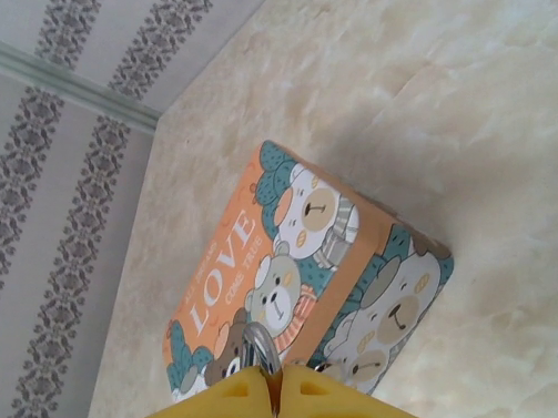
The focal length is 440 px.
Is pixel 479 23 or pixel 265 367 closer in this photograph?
pixel 265 367

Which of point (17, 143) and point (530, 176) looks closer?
point (530, 176)

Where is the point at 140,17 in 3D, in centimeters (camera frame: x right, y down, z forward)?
(-21.8, -30.1, 68.8)

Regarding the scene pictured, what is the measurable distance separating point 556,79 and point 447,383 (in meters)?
0.155

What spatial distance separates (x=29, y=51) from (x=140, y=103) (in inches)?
8.42

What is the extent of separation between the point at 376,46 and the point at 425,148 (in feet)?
0.381

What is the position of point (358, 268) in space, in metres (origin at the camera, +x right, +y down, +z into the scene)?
(0.035, 0.027, 0.194)

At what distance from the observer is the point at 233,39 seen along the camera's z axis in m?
0.635

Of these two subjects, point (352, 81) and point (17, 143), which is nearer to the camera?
point (352, 81)

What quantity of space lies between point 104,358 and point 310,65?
0.556 meters

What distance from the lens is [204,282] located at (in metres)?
0.291

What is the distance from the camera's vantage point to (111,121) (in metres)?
0.890

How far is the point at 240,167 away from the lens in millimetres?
479

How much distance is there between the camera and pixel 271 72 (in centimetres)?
49.0

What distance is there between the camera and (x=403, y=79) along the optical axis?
0.997 ft

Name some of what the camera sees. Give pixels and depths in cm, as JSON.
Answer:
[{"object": "LOVE box", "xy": [291, 266], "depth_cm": 21.6}]

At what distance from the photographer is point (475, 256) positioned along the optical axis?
21.7cm

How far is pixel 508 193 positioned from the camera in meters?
0.214
